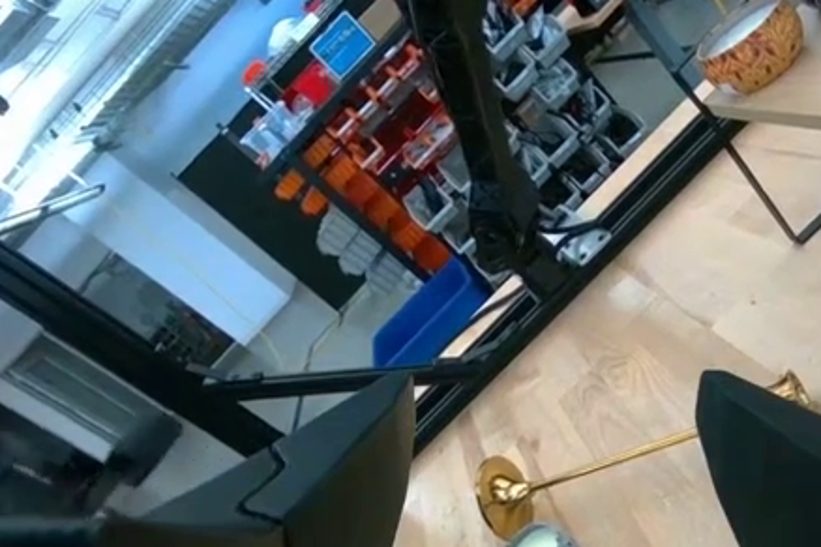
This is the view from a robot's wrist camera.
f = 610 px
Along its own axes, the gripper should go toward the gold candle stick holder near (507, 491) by 2 millimeters left and 259 millimeters down.
